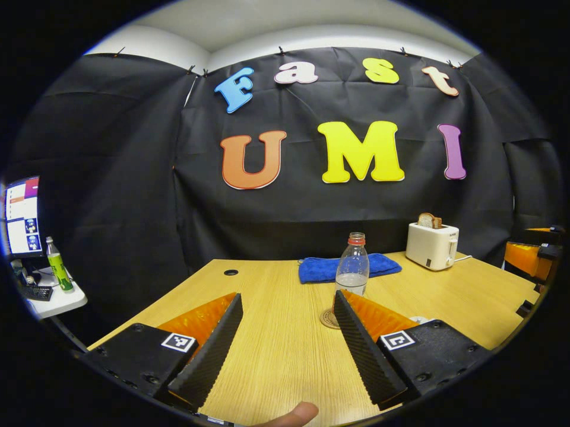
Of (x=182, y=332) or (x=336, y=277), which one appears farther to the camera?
(x=336, y=277)

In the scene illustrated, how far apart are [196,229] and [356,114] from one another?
0.908m

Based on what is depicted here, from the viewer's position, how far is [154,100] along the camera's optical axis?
0.601 metres

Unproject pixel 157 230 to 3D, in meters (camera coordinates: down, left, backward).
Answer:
(0.077, 0.538, -0.670)

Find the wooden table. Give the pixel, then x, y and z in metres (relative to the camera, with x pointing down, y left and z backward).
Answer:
(280,344), at (0.262, 0.010, -0.261)

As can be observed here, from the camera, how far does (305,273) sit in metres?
0.579

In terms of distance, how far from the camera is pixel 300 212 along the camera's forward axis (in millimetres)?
708

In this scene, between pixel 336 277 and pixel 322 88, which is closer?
pixel 336 277

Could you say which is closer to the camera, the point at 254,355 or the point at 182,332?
the point at 182,332

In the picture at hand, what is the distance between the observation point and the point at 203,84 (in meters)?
0.768

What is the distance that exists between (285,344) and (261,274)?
356 mm

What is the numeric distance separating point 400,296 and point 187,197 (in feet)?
2.962

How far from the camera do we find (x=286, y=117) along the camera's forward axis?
71.6 cm

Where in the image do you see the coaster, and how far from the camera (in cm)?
(327, 319), 33.1 cm

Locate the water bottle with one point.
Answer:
[352, 265]

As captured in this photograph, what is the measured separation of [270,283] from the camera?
0.542 meters

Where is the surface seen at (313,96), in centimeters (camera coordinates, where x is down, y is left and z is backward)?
(-57.9, -12.0, -67.2)

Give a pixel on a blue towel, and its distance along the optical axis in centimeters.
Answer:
[322, 268], 58.2 centimeters

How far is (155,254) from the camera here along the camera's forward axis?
65.0 centimetres

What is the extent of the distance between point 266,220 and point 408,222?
570 millimetres

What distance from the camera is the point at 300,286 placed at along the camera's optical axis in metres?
0.514
